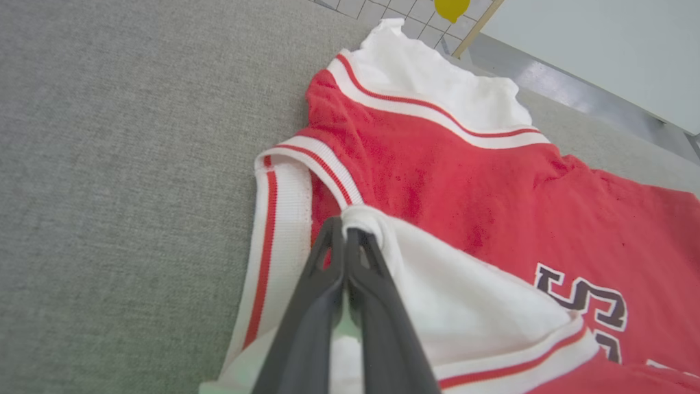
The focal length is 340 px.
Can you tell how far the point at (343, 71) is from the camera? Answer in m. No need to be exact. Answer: Approximately 0.18 meters.
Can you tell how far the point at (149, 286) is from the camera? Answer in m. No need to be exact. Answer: Approximately 0.11 meters.
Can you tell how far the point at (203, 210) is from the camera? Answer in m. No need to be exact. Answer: Approximately 0.13 meters.
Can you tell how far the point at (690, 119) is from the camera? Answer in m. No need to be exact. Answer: Approximately 1.23 meters.
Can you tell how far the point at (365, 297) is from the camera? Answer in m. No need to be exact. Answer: Approximately 0.08 meters.
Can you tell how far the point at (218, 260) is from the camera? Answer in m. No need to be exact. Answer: Approximately 0.12 meters.
